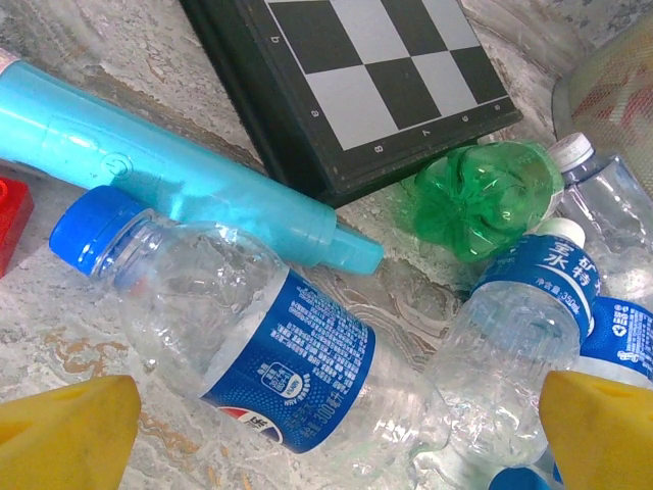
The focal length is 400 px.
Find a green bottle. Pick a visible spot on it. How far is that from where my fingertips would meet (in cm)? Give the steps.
Where the fingertips would meet: pixel (337, 396), depth ≈ 9.3 cm
Green bottle: pixel (484, 194), depth ≈ 19.5 cm
Forward = object depth - fingertip depth = 19.5 - 9.3 = 10.2 cm
Right of the fingertips ≈ 7.3 cm
Down from the fingertips ≈ -6.0 cm
Straight-line distance = √(forward² + right² + down²) = √(10.2² + 7.3² + (-6.0)²) = 13.9 cm
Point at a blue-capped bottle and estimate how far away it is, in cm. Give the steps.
Position in the image: (235, 331)
Edges: (73, 204), (398, 457)
Span in the image = √((398 - 73)² + (457 - 204)²) = 412 px
Actual span ≈ 14.0 cm
Depth = focal length × actual span / span in the image = 400 × 14.0 / 412 = 13.6 cm
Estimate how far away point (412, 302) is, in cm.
23.4
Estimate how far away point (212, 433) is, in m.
0.162
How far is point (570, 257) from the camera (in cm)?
22.0
